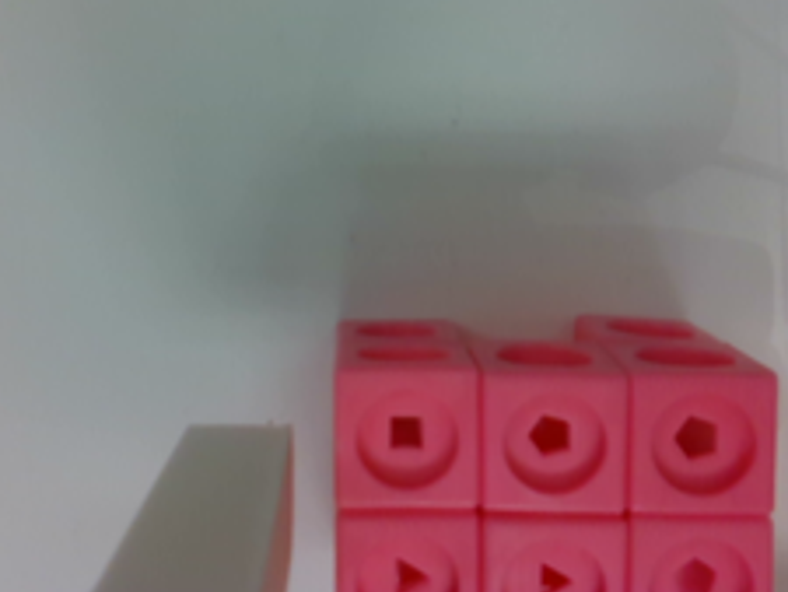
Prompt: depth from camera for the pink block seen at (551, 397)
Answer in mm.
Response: 146

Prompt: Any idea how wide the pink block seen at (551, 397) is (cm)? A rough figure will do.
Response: 2

